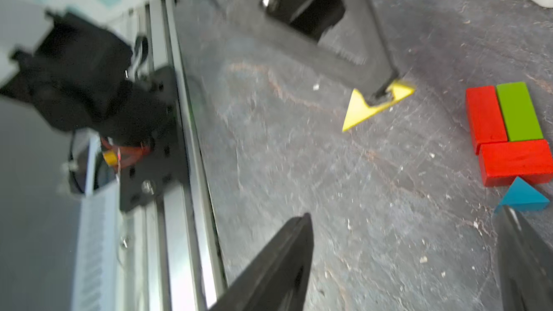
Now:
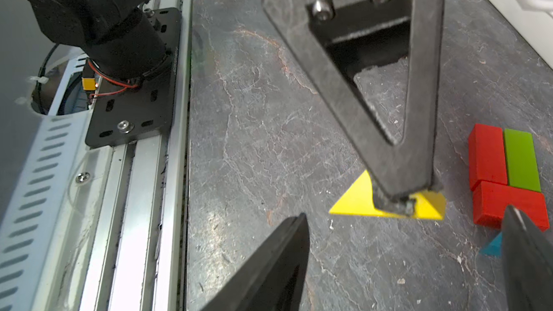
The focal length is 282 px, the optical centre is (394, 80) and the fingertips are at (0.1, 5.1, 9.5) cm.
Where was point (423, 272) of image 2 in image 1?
[443, 246]
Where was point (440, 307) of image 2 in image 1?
[465, 274]
